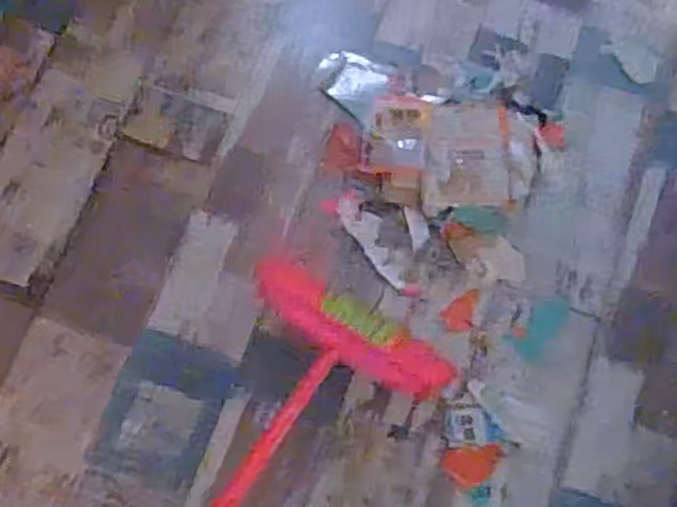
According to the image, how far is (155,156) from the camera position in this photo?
1.393 meters

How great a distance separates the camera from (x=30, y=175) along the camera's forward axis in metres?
1.381

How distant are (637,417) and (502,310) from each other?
0.270 m

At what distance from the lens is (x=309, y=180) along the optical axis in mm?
1375

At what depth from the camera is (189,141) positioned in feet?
4.576

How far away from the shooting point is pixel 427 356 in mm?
1292

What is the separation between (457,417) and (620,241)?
416 mm

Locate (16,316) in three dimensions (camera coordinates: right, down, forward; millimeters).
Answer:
(-551, 108, 1343)

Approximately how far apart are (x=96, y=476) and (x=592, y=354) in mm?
832

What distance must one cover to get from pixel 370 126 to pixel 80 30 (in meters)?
0.579

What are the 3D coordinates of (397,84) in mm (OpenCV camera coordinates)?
(106, -302, 1415)

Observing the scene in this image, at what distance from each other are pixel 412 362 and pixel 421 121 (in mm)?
417

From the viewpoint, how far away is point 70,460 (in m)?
1.280

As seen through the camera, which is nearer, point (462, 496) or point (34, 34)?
point (462, 496)

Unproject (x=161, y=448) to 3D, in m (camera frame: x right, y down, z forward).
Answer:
(-0.286, 0.316, 1.276)

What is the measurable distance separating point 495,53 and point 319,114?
349 mm

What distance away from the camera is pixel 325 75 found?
142.7 cm

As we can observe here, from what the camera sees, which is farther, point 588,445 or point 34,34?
point 34,34

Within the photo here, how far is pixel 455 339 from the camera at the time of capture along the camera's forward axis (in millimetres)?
1300

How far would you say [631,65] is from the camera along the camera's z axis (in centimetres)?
142.8
